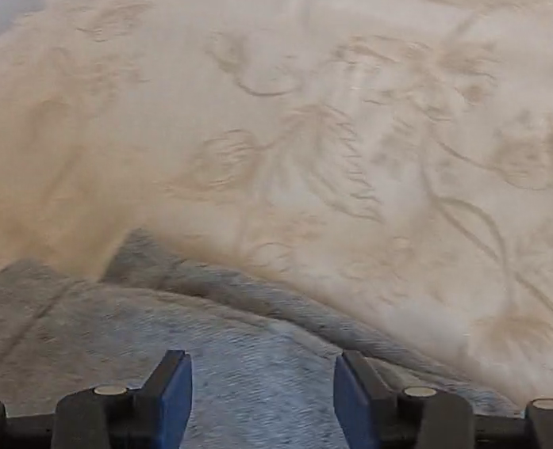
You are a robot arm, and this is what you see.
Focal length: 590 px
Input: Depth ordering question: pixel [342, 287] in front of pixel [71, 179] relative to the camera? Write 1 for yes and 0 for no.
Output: 1
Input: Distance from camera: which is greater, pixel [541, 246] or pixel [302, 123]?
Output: Pixel [302, 123] is more distant.
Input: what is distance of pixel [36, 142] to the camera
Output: Around 38.5 cm.
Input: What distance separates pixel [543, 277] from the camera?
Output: 23.3 cm.
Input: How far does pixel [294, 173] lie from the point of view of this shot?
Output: 30.9 cm from the camera.
